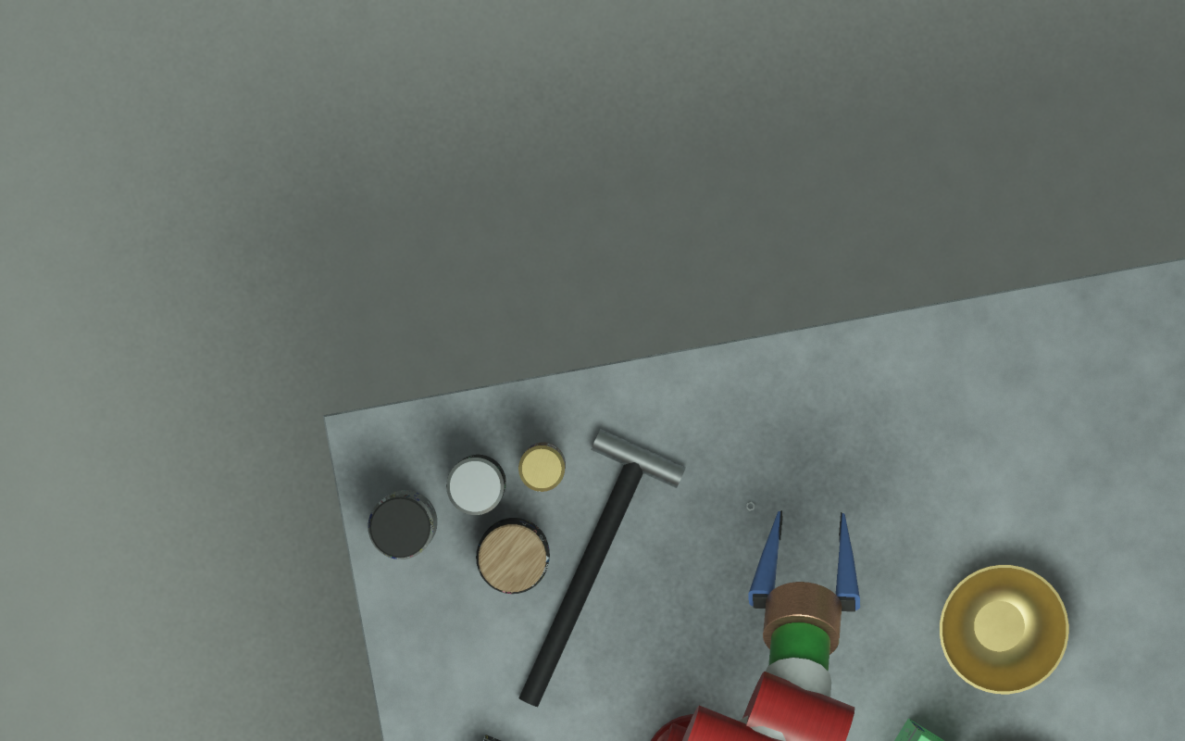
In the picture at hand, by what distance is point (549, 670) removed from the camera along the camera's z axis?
185.13 inches

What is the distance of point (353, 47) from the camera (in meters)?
5.634

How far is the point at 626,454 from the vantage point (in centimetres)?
469.7

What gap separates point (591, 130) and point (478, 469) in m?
1.135

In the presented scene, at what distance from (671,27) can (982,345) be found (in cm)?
107.5

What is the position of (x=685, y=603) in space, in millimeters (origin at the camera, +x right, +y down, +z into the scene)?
(109, 273, 4725)

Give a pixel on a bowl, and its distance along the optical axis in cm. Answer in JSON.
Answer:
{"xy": [1004, 629], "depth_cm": 472.1}

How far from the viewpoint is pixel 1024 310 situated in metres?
4.722

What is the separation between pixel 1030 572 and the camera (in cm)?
466.6

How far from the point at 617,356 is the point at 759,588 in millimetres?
1265

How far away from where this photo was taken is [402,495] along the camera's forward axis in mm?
4602

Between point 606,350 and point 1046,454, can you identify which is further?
point 606,350

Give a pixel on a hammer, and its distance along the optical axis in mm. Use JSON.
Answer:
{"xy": [597, 549], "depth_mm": 4699}

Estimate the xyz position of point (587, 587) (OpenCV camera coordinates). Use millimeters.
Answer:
(-6, 254, 4702)

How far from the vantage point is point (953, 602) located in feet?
15.394

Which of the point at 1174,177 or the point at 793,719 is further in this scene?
the point at 1174,177

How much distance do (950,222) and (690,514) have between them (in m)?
1.060

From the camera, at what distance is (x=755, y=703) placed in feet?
13.954

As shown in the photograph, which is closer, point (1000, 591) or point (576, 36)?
point (1000, 591)
